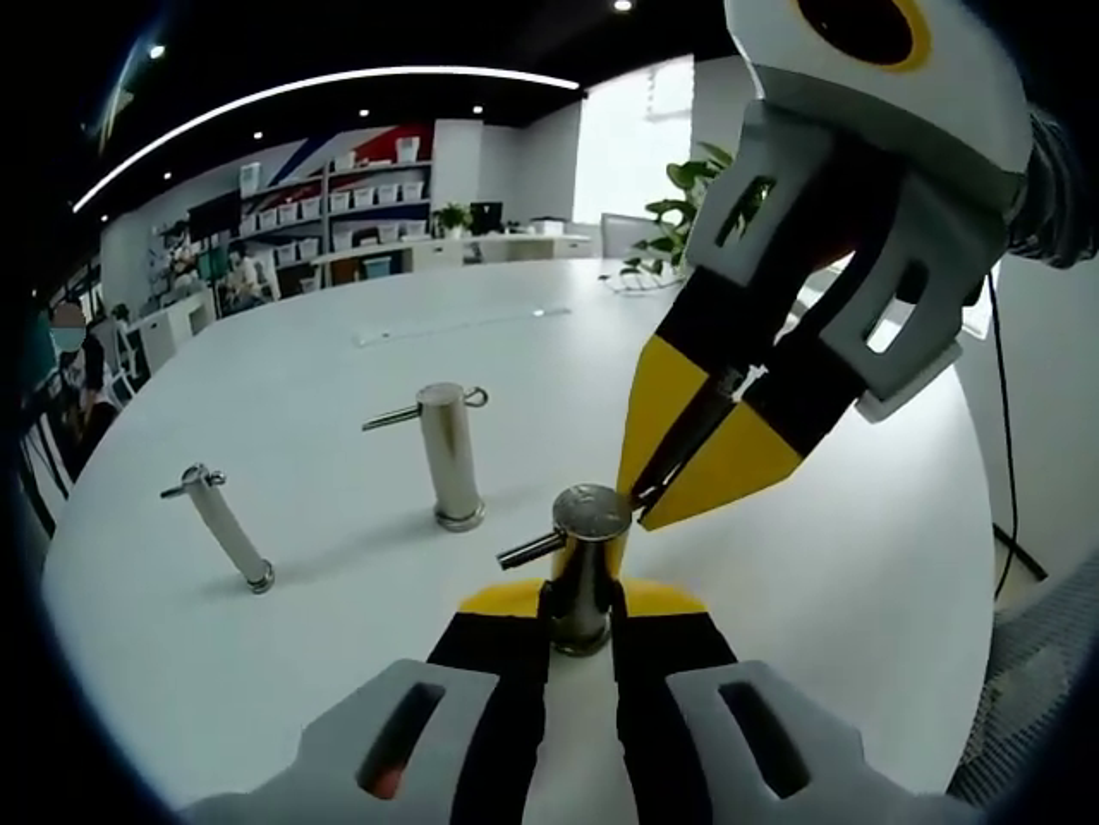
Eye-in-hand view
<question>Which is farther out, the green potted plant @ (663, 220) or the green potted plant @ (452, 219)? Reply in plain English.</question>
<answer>The green potted plant @ (452, 219) is more distant.</answer>
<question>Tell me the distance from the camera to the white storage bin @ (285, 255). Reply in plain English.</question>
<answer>About 339.8cm from the camera.</answer>
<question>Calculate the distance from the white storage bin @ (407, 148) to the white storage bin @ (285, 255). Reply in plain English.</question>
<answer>Close to 222.6cm.</answer>
